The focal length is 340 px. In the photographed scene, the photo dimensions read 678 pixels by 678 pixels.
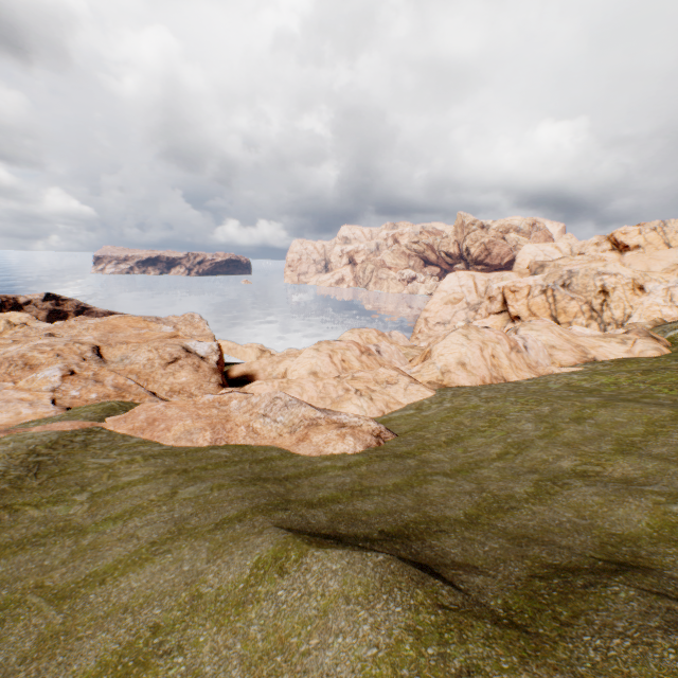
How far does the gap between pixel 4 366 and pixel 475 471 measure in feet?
134

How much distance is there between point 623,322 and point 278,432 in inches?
2718

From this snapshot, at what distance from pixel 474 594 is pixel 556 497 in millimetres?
6766

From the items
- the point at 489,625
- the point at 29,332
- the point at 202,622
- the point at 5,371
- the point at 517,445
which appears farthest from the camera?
the point at 29,332

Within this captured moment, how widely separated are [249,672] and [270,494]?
6.60 metres

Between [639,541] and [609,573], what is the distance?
9.68 feet

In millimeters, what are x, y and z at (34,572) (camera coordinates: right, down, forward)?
(-7405, 5679, 8242)

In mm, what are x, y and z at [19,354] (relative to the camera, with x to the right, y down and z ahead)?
(-30592, 1471, 32469)

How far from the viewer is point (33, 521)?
1080cm

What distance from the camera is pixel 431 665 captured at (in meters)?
4.01

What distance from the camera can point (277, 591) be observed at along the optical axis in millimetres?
5660

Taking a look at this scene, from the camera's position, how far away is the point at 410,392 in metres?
28.5

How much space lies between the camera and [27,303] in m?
77.4

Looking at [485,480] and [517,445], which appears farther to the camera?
[517,445]

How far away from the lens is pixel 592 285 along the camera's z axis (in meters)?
62.1

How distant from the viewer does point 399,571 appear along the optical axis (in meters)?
5.36

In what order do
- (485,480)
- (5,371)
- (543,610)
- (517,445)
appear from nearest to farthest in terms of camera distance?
(543,610) < (485,480) < (517,445) < (5,371)

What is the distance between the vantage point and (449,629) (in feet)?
14.7

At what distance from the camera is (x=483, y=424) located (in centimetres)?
1992

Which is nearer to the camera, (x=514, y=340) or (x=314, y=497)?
(x=314, y=497)

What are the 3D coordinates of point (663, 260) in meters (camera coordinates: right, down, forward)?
(62.32, -15.15, 65.06)

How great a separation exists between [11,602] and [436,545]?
30.6ft

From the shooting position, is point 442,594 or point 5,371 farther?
point 5,371
